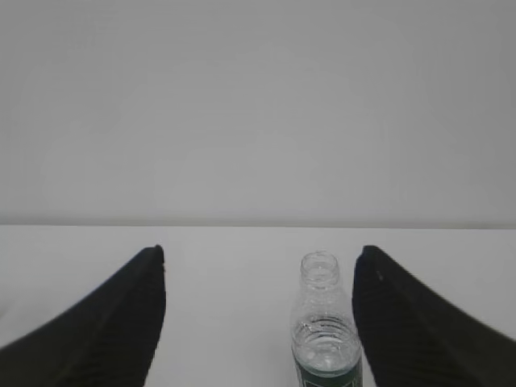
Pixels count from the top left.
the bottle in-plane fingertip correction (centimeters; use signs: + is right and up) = +5.7, -17.7
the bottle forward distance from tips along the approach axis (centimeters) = 12.7
